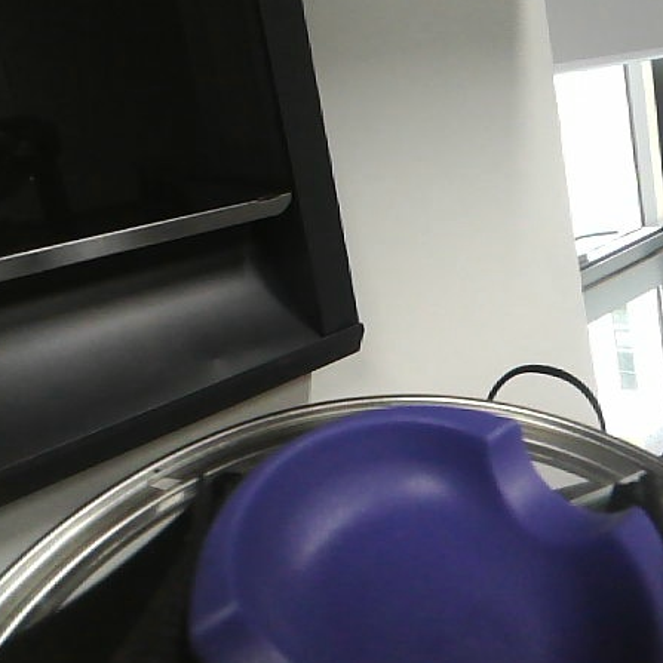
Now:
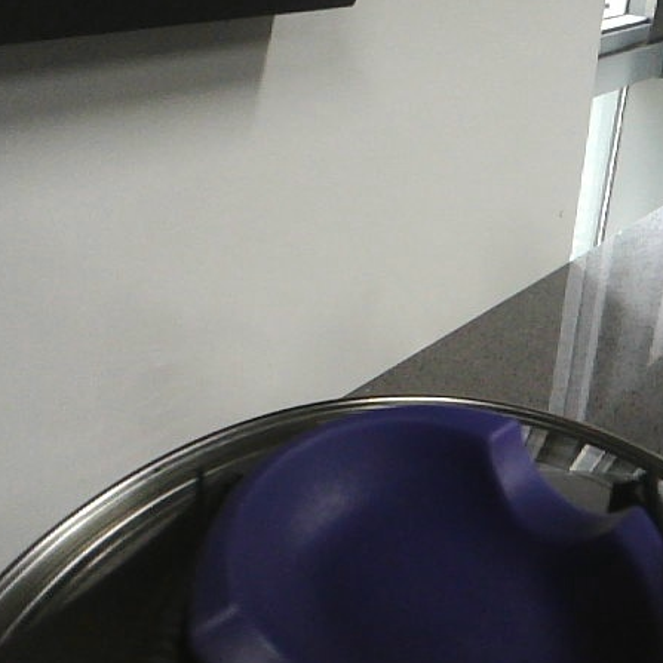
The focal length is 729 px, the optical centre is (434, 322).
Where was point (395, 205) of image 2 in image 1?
hidden
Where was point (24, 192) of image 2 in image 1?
hidden
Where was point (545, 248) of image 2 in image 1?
hidden
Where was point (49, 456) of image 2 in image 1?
out of view
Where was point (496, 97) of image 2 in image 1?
[498, 361]
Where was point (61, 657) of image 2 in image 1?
on the gripper
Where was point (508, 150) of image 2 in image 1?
[520, 396]
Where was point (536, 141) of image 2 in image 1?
[544, 382]
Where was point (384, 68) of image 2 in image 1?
[399, 370]
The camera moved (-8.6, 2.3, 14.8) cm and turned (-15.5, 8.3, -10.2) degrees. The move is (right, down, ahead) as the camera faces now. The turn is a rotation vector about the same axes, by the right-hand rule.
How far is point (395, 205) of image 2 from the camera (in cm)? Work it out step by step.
In image 1: hidden, so can't triangulate
Depth ~ 56.1 cm
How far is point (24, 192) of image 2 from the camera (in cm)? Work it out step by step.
In image 1: hidden, so can't triangulate
Depth ~ 34.3 cm
